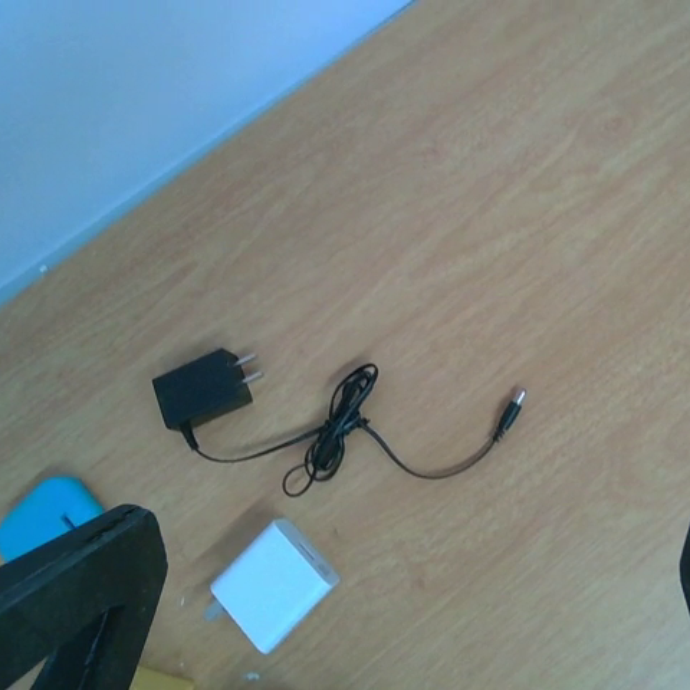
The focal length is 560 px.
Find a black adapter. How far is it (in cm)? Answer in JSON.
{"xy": [204, 388], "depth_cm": 34.1}
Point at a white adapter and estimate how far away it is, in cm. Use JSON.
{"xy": [278, 578], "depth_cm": 30.7}
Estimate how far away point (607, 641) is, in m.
0.310
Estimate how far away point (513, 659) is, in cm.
31.2
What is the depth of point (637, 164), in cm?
37.9
